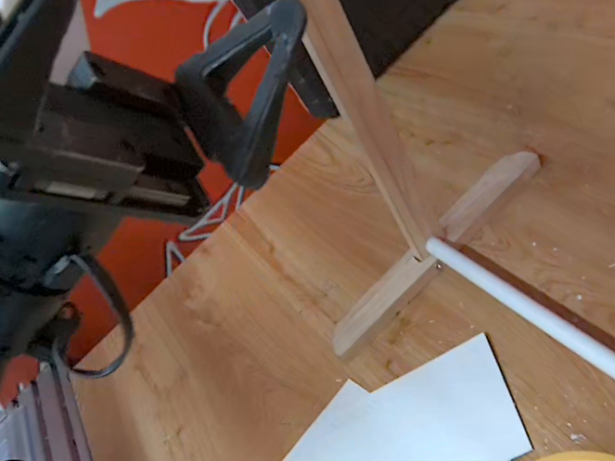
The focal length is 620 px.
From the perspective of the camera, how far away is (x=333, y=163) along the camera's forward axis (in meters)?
0.70

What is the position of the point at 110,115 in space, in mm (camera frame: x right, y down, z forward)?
(-80, -42, 271)

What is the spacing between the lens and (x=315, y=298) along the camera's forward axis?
1.877ft

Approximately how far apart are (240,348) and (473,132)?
11.52 inches

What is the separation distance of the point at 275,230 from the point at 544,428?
0.38m

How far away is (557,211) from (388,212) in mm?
166

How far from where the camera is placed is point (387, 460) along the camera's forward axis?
0.41 meters

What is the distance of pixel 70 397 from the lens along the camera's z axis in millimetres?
691

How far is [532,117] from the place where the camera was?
0.57 metres

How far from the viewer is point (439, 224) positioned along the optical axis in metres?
0.52

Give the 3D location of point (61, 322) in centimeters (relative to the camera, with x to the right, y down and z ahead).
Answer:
(-12.8, 4.7, 33.3)

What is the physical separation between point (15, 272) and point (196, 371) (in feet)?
1.06

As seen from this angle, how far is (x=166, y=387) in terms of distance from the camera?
0.61 meters

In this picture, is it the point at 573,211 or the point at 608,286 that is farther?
the point at 573,211

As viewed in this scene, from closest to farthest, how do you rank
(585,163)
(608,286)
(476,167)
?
(608,286) → (585,163) → (476,167)

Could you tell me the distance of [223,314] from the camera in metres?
0.64

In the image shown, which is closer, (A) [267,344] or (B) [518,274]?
(B) [518,274]

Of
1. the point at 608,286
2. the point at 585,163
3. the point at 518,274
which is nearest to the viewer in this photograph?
the point at 608,286

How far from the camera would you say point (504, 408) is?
390 mm

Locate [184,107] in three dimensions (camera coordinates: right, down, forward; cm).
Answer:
(-5.7, -5.2, 31.0)

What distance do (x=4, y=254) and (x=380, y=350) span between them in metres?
0.29

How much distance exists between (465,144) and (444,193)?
6.0cm
